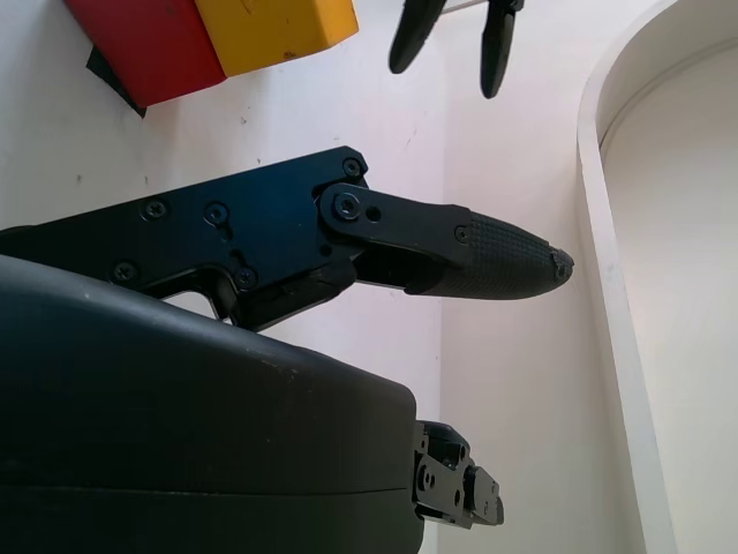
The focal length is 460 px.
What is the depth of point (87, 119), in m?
0.173
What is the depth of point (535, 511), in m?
0.607
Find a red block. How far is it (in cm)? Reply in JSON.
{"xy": [145, 47], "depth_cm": 17.3}
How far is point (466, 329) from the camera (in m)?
0.741
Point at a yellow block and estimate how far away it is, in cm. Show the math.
Position in the image: (277, 25)
Edge pixels: (210, 38), (346, 38)
Size in pixels = 346 - 210 = 136 px
Physical size ≈ 5.1 cm
Depth = focal length · physical size / size in pixels = 460 · 5.1 / 136 = 17.2 cm
